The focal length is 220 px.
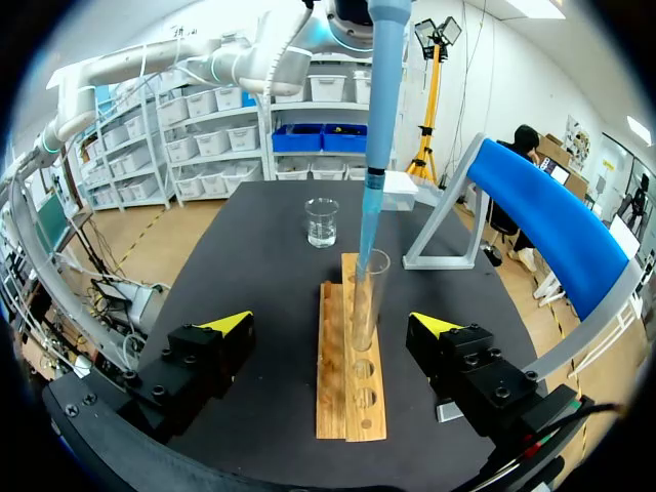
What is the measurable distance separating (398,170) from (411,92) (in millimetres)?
906

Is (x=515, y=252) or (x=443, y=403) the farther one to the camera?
(x=515, y=252)

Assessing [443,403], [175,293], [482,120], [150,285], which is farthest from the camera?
[482,120]

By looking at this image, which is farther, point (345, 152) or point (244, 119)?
point (244, 119)

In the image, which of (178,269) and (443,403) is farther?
(178,269)

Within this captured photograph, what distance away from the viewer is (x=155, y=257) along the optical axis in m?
1.425

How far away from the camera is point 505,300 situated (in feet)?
1.050

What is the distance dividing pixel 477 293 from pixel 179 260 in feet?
6.109

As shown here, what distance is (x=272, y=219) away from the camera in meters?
0.522

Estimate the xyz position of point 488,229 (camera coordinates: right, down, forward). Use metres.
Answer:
(1.621, -0.105, 1.827)

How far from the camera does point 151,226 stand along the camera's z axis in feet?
5.821

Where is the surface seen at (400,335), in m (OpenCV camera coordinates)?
(0.102, 0.145, 0.291)

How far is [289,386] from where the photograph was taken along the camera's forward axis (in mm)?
230

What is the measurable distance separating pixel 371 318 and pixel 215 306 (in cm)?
28.6

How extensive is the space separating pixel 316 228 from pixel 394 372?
286 millimetres

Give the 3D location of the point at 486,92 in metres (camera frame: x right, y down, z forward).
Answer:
(1.814, -1.727, 1.610)

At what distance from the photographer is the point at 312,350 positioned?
276 millimetres

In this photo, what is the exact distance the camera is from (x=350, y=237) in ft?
1.558

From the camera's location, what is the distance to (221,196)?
1.999 m

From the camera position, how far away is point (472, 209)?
2.084m

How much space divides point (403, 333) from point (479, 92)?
109.17 inches

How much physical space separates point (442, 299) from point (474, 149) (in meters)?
0.257

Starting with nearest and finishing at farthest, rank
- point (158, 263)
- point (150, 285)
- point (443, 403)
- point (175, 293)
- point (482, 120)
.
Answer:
point (443, 403) → point (175, 293) → point (150, 285) → point (158, 263) → point (482, 120)
